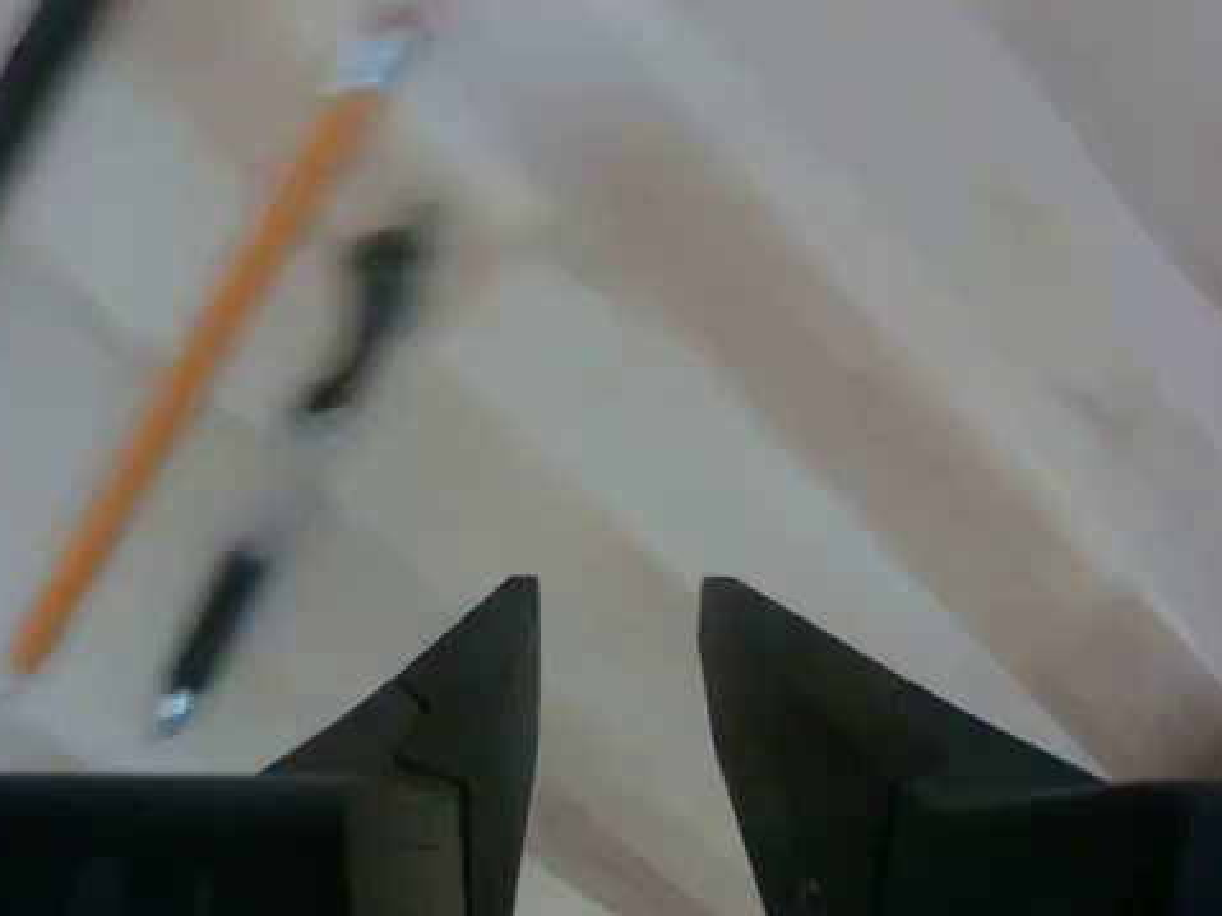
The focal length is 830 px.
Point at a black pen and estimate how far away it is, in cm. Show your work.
Position in the image: (391, 253)
Endpoints: (206, 689), (413, 214)
Apparent span = √((413 − 206)² + (689 − 214)²) = 518 px
Real span ≈ 12.8 cm
Depth = focal length × real span / apparent span = 830 × 12.8 / 518 = 20.5 cm
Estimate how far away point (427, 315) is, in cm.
19.8
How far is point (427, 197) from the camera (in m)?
0.19
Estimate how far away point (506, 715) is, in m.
0.07
